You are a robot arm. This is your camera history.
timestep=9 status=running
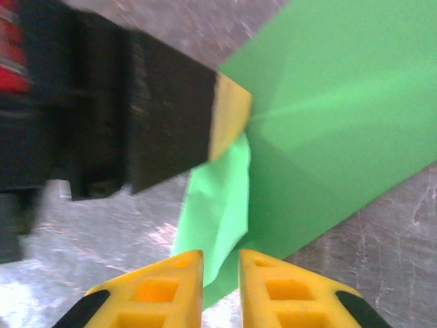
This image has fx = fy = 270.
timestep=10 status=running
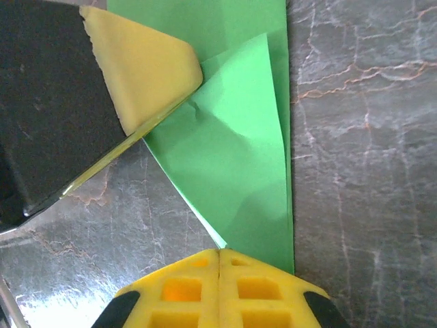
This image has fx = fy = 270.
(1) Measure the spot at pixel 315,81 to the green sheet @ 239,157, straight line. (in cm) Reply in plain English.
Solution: Straight-line distance, the spot at pixel 315,81 to the green sheet @ 239,157: 3.4 cm.
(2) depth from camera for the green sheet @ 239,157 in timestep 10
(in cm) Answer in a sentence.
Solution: The distance between the camera and the green sheet @ 239,157 in timestep 10 comes out to 9.3 cm.
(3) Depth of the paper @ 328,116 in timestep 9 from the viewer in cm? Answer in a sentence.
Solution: Along the camera's viewing axis, the paper @ 328,116 in timestep 9 is 12.6 cm out.
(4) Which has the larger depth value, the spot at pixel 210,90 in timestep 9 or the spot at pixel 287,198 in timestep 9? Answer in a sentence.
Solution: Checking the spot at pixel 210,90 in timestep 9 against the spot at pixel 287,198 in timestep 9, the farther from the camera turns out to be the spot at pixel 287,198 in timestep 9.
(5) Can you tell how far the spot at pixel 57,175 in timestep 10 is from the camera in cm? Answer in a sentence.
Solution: In camera coordinates, the spot at pixel 57,175 in timestep 10 has a depth of 7.0 cm.
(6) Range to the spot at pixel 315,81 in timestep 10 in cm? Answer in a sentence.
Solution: The camera is separated from the spot at pixel 315,81 in timestep 10 by 7.9 cm.
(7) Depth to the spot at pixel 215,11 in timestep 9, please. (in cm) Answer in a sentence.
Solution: By my estimate, the spot at pixel 215,11 in timestep 9 is 15.4 cm from the camera.
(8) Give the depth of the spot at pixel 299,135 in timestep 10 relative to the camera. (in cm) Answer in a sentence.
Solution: The spot at pixel 299,135 in timestep 10 has a depth from the camera of 8.1 cm.
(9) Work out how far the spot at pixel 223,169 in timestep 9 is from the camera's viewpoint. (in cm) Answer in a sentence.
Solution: The distance from the camera to the spot at pixel 223,169 in timestep 9 is 14.1 cm.
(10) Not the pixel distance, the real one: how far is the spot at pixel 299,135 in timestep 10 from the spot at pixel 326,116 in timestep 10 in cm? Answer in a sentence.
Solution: From the spot at pixel 299,135 in timestep 10 to the spot at pixel 326,116 in timestep 10 it is 0.9 cm.
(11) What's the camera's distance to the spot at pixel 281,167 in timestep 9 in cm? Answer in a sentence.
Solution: The spot at pixel 281,167 in timestep 9 appears at a camera distance of 13.1 cm.
